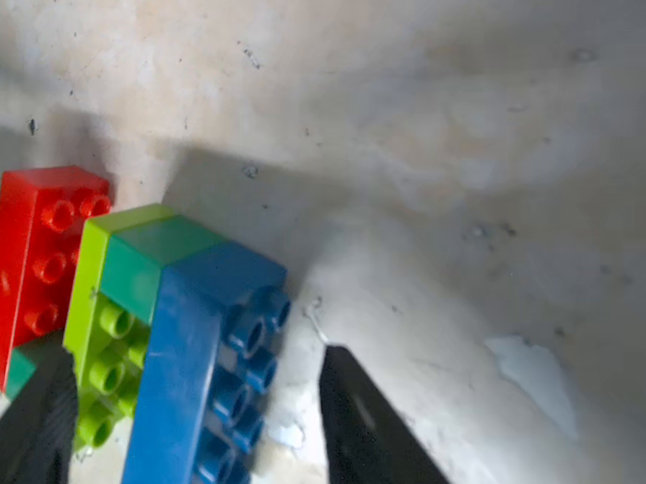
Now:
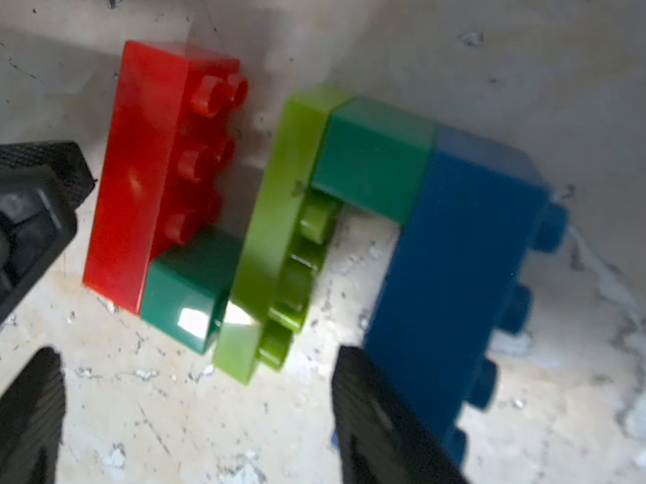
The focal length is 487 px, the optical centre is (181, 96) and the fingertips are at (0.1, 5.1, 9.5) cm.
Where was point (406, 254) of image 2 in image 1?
[153, 351]
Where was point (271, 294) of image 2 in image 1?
[79, 377]
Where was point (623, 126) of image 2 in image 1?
[348, 248]
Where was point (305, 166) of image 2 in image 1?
[96, 275]
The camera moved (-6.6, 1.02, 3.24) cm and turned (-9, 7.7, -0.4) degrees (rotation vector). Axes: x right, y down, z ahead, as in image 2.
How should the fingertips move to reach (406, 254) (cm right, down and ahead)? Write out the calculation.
Match in image 1: (153, 351)
Lens distortion: small
Without the rotation = (153, 351) rotated by (9, -7.7, 0.4) degrees = (89, 263)
Shift in x = 89 − 406 = -317 px
Pixels from centre = 89 − 181 = -92 px
Depth = (focal length × move right − pixels from centre × move ahead) ÷ shift = (487 × (-6.6) − (-92) × 3.24) ÷ (-317) = (-3214.2 − (-298.08)) ÷ (-317) = -2916.12 ÷ (-317) = 9.2 cm
Right of the camera ≈ 4.2 cm
Down from the camera ≈ 2.8 cm
From the fingertips = (right, down, depth) − fingertips = (4.2, 2.8, 9.2) − (0.1, 5.1, 9.5) = (4.1, -2.3, -0.3) cm
Would closing now pinch that exact spot? no
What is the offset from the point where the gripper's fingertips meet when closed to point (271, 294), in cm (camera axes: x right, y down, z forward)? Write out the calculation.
Match in image 1: (79, 377)
Lens distortion: small
Without the rotation = (79, 377) rotated by (9, -7.7, 0.4) degrees = (17, 290)
Shift in x = 17 − 271 = -254 px
Pixels from centre = 17 − 181 = -164 px
Depth = (focal length × move right − pixels from centre × move ahead) ÷ shift = (487 × (-6.6) − (-164) × 3.24) ÷ (-254) = (-3214.2 − (-531.36)) ÷ (-254) = -2682.84 ÷ (-254) = 10.6 cm
Right of the camera ≈ 1.9 cm
Down from the camera ≈ 4.0 cm
From the fingertips = (right, down, depth) − fingertips = (1.9, 4.0, 10.6) − (0.1, 5.1, 9.5) = (1.8, -1.1, 1.1) cm
Would closing now pinch that exact spot? maybe
